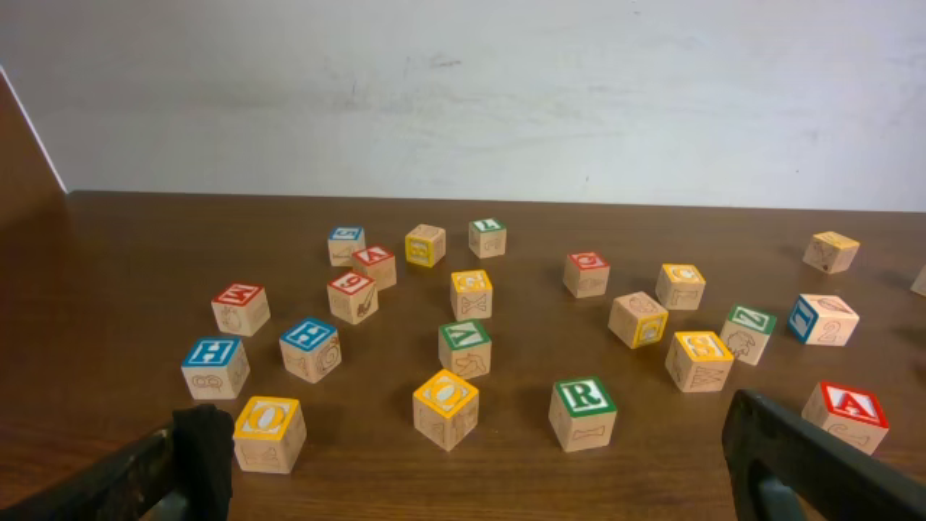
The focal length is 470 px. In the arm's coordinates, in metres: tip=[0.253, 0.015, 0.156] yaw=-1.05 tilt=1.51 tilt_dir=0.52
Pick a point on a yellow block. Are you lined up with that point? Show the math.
Yellow block: at (271, 433)
Where the gripper would land, going straight down: below the picture
Gap right in the picture: about -0.105 m
Gap up in the picture: about 0.114 m
Picture right, in the arm's axes = (cos(yaw), sin(yaw)) = (cos(-1.05), sin(-1.05)) = (0.498, -0.867)
Picture up, in the arm's axes = (-sin(yaw), cos(yaw)) = (0.867, 0.498)
Move = gap right * picture right + gap up * picture up = -0.105 * (0.498, -0.867) + 0.114 * (0.867, 0.498) = (0.047, 0.148) m
Target = tip + move = (0.253, 0.015) + (0.047, 0.148) = (0.300, 0.163) m
Length of the move = sqrt(0.047^2 + 0.148^2) = 0.155 m
Lined up (within 0.02 m)? 0.155 >= 0.02, so no
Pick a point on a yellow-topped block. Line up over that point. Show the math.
Yellow-topped block: at (444, 408)
Where the gripper would land, going straight down: below the picture
Gap right in the picture: about -0.007 m
Gap up in the picture: about 0.134 m
Picture right, in the arm's axes = (cos(yaw), sin(yaw)) = (cos(-1.05), sin(-1.05)) = (0.498, -0.867)
Picture up, in the arm's axes = (-sin(yaw), cos(yaw)) = (0.867, 0.498)
Move = gap right * picture right + gap up * picture up = -0.007 * (0.498, -0.867) + 0.134 * (0.867, 0.498) = (0.113, 0.073) m
Target = tip + move = (0.253, 0.015) + (0.113, 0.073) = (0.366, 0.088) m
Length of the move = sqrt(0.113^2 + 0.073^2) = 0.135 m
Already lined up (within 0.02 m)? 0.135 >= 0.02, so no
